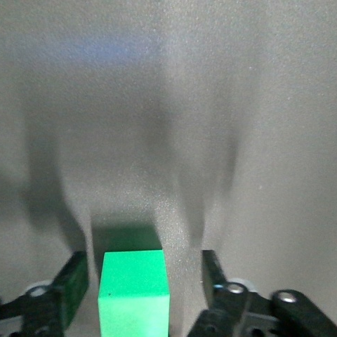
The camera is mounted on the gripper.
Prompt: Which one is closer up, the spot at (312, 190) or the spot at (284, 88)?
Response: the spot at (284, 88)

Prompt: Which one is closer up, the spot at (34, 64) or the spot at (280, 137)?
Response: the spot at (34, 64)

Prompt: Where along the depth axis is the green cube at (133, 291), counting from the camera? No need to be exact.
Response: 13 centimeters

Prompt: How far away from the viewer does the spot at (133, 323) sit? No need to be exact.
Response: 13 centimeters

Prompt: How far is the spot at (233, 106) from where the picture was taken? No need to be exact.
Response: 14 centimeters

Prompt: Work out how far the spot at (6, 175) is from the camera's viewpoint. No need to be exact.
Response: 14 centimeters

